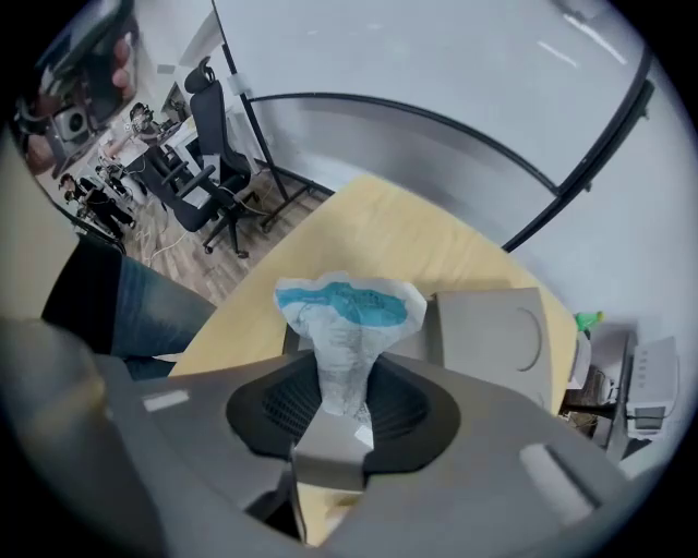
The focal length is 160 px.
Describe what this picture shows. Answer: A fisheye view from a gripper shows its dark jaws around a crumpled white-and-blue item above a light wooden surface, with office furniture and people in the background.
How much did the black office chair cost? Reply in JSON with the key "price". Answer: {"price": "can't tell from the photo"}
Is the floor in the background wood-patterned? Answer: Yes, the floor has a wood-plank look.
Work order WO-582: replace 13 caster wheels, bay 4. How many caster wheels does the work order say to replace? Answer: The work order says to replace 13 caster wheels.
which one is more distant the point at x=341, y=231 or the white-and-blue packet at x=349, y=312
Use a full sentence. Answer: Comparing how far the point at x=341, y=231 and the white-and-blue packet at x=349, y=312 are from the camera, the farther is the point at x=341, y=231.
